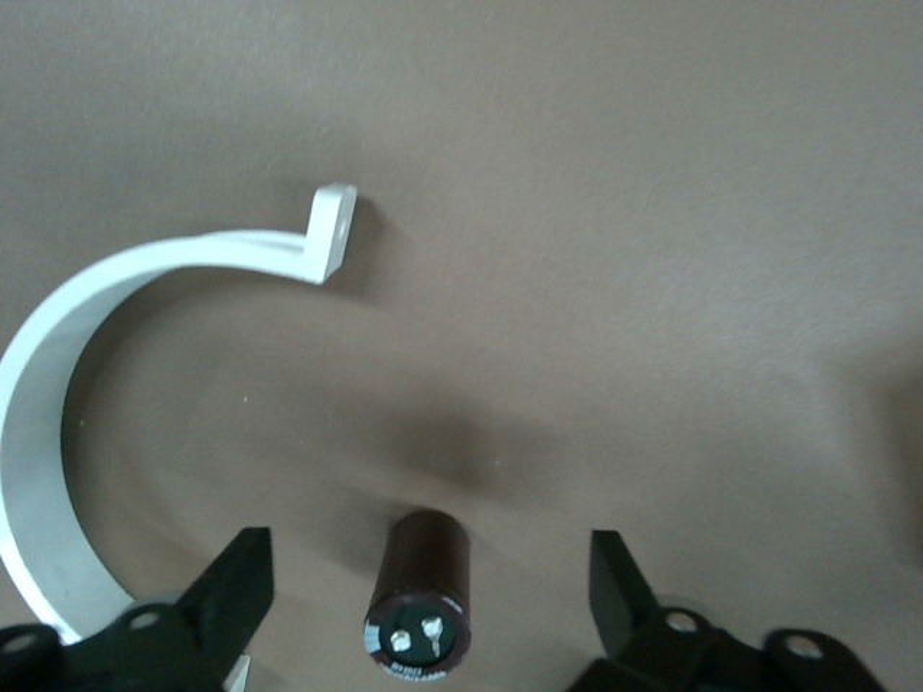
sideways alignment to the white bracket @ 43,389 - Left 12.0 cm
shift to point the fingers at the capacitor @ 421,610 - Left 0.1 cm, down 0.5 cm
tool-frame up/down offset to the white bracket @ 43,389 - Up 5.0 cm
end effector to the white bracket @ 43,389 axial - 1.1 cm
